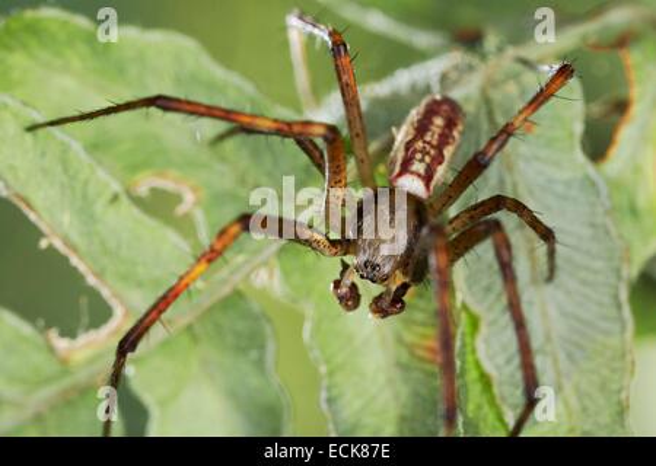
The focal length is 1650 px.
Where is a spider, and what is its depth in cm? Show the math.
Location: (403, 178)
Opposite edges: (31, 125), (551, 252)
Span in the image = √((551 - 31)² + (252 - 125)²) = 535 px
Physical span ≈ 2.5 cm
Depth = focal length · physical span / span in the image = 1650 · 2.5 / 535 = 7.7 cm
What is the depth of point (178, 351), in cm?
7.5
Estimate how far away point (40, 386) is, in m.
0.07
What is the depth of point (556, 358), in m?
0.07
